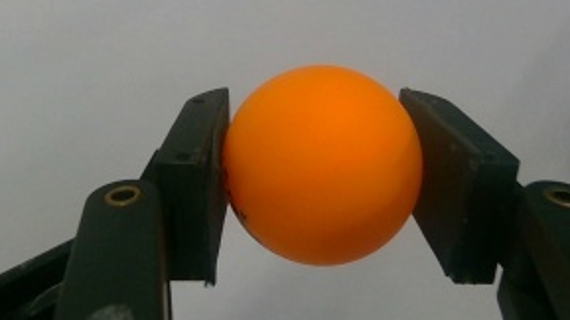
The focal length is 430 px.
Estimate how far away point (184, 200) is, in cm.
7.6
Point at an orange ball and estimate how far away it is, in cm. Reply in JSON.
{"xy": [320, 143], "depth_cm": 8.0}
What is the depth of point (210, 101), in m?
0.10
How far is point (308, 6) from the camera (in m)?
0.28
